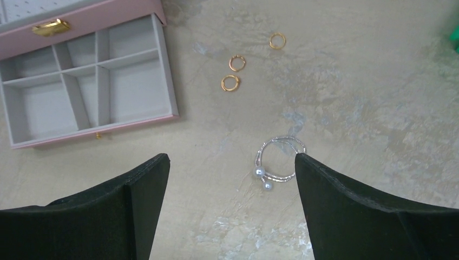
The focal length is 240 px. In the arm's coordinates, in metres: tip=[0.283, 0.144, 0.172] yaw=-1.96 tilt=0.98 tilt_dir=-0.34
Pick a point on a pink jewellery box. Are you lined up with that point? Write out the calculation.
Pink jewellery box: pixel (86, 86)
Spot straight below the gripper: (242, 155)
Error right in the image ≈ -0.212 m
Error up in the image ≈ 0.096 m
Image right, in the arm's axes = (cos(yaw), sin(yaw)) = (cos(-1.96), sin(-1.96)) = (-0.379, -0.925)
Image up, in the arm's axes = (-sin(yaw), cos(yaw)) = (0.925, -0.379)
Move = error right × image right + error up × image up = -0.212 × (-0.379, -0.925) + 0.096 × (0.925, -0.379) = (0.169, 0.160) m
Goal = tip + move = (0.283, 0.144) + (0.169, 0.160) = (0.452, 0.304) m
Distance to move = √(0.169² + 0.160²) = 0.233 m
Lined up (within 0.02 m)? 0.233 ≥ 0.02, so no
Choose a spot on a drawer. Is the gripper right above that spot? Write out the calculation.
Drawer: pixel (90, 15)
Spot straight below the gripper: (242, 155)
Error right in the image ≈ -0.168 m
Error up in the image ≈ 0.158 m
Image right, in the arm's axes = (cos(yaw), sin(yaw)) = (cos(-1.96), sin(-1.96)) = (-0.379, -0.925)
Image up, in the arm's axes = (-sin(yaw), cos(yaw)) = (0.925, -0.379)
Move = error right × image right + error up × image up = -0.168 × (-0.379, -0.925) + 0.158 × (0.925, -0.379) = (0.210, 0.096) m
Goal = tip + move = (0.283, 0.144) + (0.210, 0.096) = (0.493, 0.240) m
Distance to move = √(0.210² + 0.096²) = 0.231 m
Lined up (within 0.02 m)? 0.231 ≥ 0.02, so no
